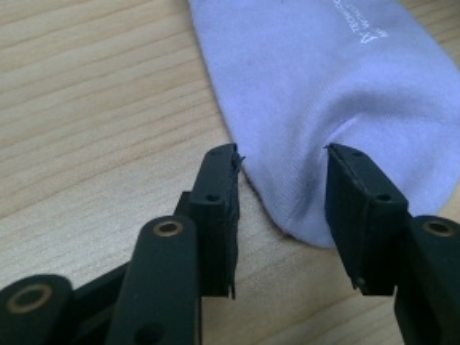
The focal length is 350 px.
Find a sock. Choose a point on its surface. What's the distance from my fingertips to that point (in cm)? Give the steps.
Where the fingertips would meet: pixel (277, 176), depth ~ 11.4 cm
Sock: pixel (331, 69), depth ~ 10.7 cm
Ahead = object depth - fingertip depth = 10.7 - 11.4 = -0.7 cm
Right of the fingertips ~ 1.6 cm
Down from the fingertips ~ -3.3 cm
Distance = sqrt(ahead**2 + right**2 + down**2) = sqrt((-0.7)**2 + 1.6**2 + (-3.3)**2) = 3.7 cm
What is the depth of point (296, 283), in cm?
10.4
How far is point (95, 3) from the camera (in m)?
0.139
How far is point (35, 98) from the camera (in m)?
0.122
